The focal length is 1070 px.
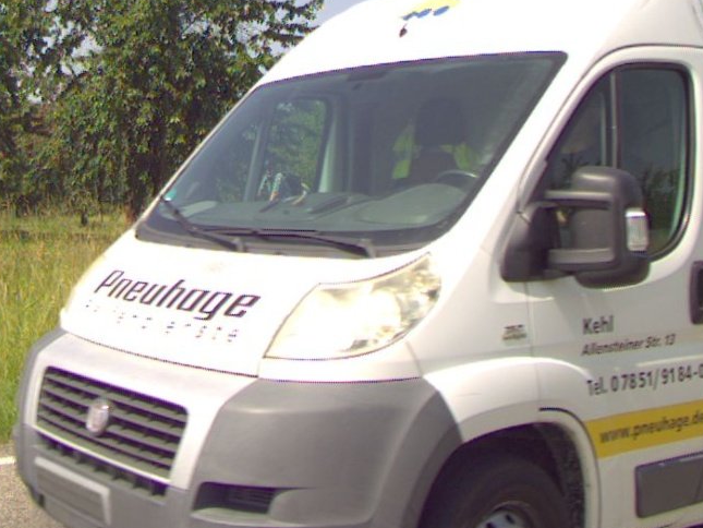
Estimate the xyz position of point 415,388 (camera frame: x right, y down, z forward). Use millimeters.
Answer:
(227, 466, 4439)

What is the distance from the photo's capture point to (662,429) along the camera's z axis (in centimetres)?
431

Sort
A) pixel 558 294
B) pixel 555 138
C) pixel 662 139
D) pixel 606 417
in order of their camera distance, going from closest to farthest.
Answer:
1. pixel 606 417
2. pixel 558 294
3. pixel 662 139
4. pixel 555 138

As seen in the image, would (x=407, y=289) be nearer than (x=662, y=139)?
Yes

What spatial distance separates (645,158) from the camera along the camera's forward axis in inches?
239

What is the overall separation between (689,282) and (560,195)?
204cm

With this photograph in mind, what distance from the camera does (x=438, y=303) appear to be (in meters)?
4.53

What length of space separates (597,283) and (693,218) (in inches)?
16.9

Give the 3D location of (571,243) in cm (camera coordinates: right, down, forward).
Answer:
(83, -9, 454)

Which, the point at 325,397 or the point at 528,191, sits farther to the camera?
the point at 528,191

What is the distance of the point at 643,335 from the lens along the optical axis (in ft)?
14.0

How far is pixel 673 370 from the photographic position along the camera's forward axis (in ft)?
14.0

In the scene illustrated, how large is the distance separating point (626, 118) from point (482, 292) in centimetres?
199

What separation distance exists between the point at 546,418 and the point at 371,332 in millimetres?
869

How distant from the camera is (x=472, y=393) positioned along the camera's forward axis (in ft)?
13.6

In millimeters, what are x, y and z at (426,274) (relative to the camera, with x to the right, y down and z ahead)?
(290, 37, 4716)

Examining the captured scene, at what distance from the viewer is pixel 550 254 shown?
4.54m

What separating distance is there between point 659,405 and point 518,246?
829 mm

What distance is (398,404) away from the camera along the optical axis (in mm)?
4486

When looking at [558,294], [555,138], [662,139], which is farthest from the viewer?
[555,138]

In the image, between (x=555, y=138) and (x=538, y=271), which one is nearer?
(x=538, y=271)

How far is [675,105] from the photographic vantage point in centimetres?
591

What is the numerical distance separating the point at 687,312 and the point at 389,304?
110 centimetres
